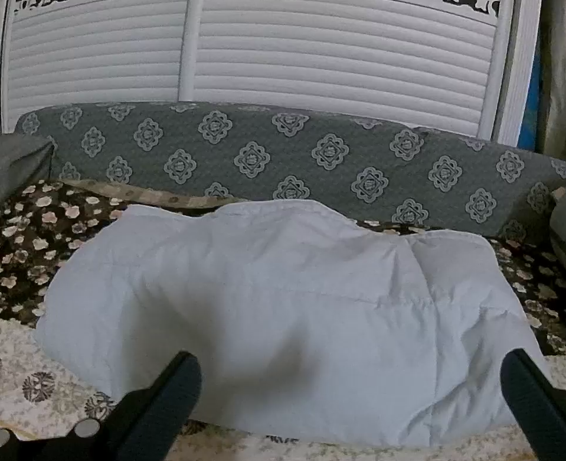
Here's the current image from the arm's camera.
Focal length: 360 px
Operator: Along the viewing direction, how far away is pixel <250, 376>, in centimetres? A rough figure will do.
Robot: about 30 centimetres
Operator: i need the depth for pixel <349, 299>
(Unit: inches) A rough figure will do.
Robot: about 12 inches
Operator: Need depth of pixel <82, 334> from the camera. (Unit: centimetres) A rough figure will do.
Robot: about 34 centimetres
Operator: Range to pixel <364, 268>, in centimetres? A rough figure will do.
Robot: about 35 centimetres
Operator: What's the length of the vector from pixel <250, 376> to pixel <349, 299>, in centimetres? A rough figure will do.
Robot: about 11 centimetres
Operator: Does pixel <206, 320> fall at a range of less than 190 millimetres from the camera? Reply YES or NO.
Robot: NO
